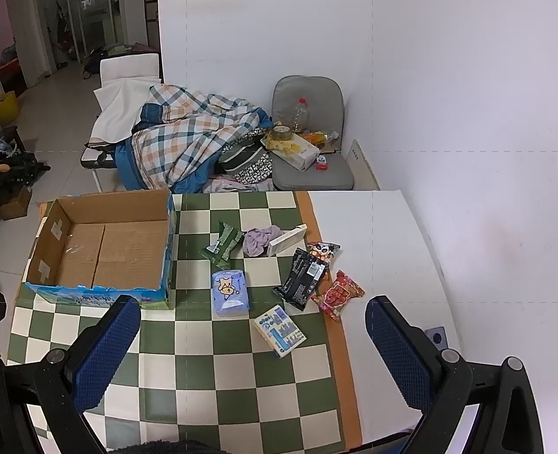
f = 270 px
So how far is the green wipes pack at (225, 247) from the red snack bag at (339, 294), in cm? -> 28.0cm
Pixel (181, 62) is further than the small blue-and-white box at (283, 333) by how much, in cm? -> 59.0cm
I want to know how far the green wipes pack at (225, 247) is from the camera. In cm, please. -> 60.1cm
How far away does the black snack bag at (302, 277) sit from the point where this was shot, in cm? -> 60.2cm
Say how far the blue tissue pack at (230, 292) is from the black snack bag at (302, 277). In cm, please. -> 16.4cm
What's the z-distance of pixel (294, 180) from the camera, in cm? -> 124.9cm
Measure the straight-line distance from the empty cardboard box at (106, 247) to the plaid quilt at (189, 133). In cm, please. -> 74.1cm
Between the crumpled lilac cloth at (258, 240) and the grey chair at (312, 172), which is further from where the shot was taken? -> the grey chair
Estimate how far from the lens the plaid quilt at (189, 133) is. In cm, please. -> 114.1cm
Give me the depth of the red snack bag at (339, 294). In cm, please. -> 59.2cm
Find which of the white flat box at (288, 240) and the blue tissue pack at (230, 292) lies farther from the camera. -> the white flat box
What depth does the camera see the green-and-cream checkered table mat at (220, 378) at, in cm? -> 47.2cm
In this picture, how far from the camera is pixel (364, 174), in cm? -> 120.8cm
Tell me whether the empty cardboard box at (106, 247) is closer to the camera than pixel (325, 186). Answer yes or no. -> yes
